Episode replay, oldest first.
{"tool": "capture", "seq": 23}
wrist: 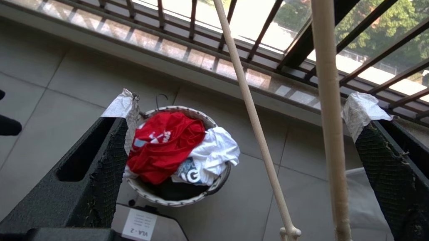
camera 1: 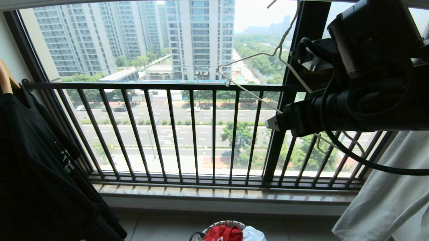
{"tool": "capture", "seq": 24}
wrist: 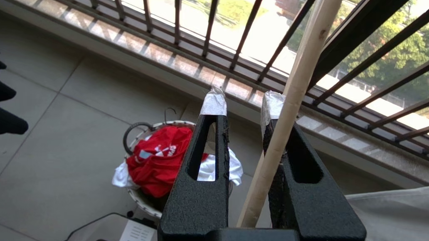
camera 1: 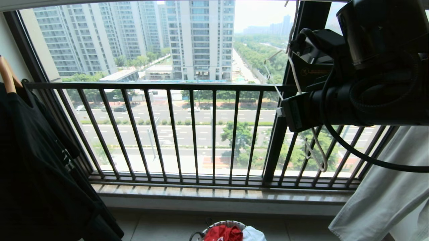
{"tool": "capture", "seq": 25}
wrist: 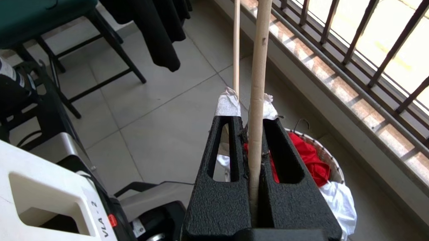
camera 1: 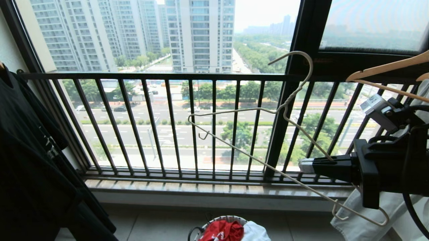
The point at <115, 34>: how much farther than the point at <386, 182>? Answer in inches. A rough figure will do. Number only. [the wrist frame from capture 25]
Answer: 23
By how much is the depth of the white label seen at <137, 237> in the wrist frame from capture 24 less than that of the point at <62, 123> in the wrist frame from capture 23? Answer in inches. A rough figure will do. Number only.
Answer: 12
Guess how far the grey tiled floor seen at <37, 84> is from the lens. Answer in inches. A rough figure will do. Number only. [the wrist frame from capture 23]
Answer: 51
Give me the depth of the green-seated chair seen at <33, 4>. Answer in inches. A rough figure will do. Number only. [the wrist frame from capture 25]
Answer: 38
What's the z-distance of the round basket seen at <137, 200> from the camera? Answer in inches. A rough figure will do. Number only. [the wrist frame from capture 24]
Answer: 36
